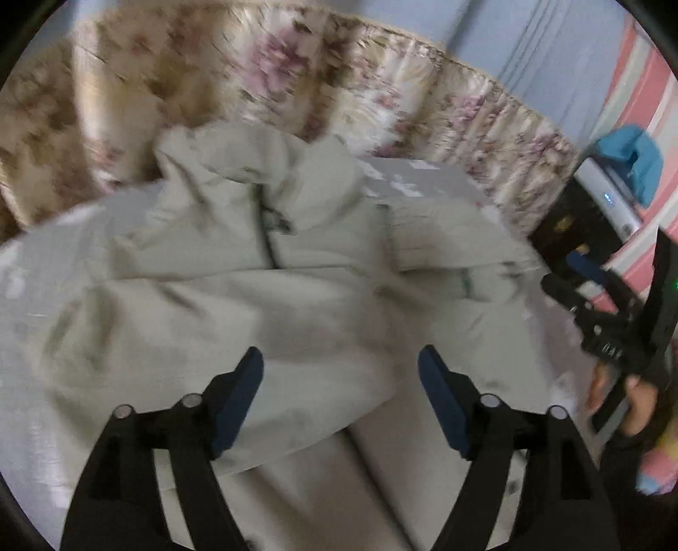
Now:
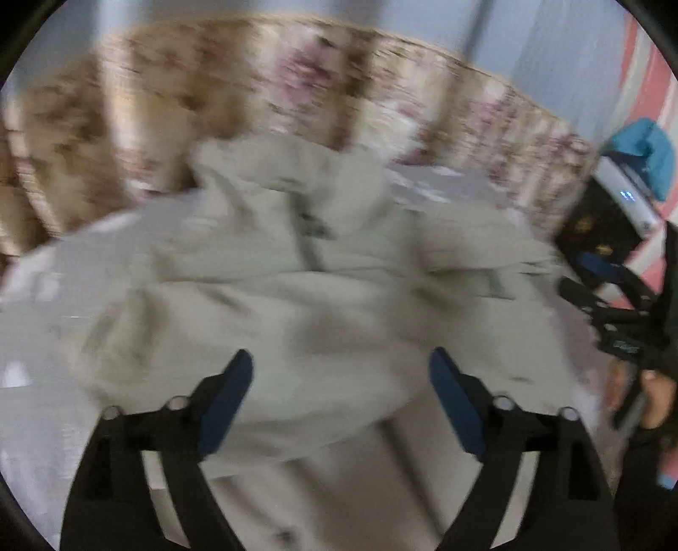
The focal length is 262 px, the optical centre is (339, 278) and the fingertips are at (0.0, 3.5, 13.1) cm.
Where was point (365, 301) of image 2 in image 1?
[327, 302]
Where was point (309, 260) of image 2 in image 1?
[270, 257]
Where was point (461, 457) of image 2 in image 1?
[428, 463]
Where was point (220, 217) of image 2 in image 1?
[182, 210]
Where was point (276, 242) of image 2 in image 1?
[236, 237]
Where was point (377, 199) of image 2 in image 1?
[346, 192]
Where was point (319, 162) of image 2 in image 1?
[287, 152]
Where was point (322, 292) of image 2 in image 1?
[283, 292]
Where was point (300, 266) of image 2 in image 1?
[260, 263]
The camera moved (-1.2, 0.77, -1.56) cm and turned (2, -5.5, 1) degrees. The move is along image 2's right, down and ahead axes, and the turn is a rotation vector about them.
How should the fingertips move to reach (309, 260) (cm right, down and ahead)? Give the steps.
Match in image 1: (270, 257)
Lens distortion: too large to triangulate
Depth ≈ 27.1 cm
Right of the camera = (x − centre x) × depth ÷ focal length = (309 − 339) × 27.1 ÷ 262 = -3.1 cm
Down from the camera = (y − centre y) × depth ÷ focal length = (260 − 278) × 27.1 ÷ 262 = -1.9 cm
From the fingertips = (right, down, depth) − fingertips = (-3.1, -1.9, 27.1) − (0.0, 3.5, 13.1) = (-3.1, -5.4, 14.0) cm
Between the fingers? no
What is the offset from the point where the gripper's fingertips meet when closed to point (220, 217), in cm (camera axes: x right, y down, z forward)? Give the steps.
Match in image 1: (182, 210)
Lens distortion: too large to triangulate
Depth ≈ 24.9 cm
Right of the camera ≈ -12.4 cm
Down from the camera ≈ -6.4 cm
From the fingertips = (right, down, depth) − fingertips = (-12.4, -6.4, 24.9) − (0.0, 3.5, 13.1) = (-12.4, -9.9, 11.8) cm
Between the fingers? no
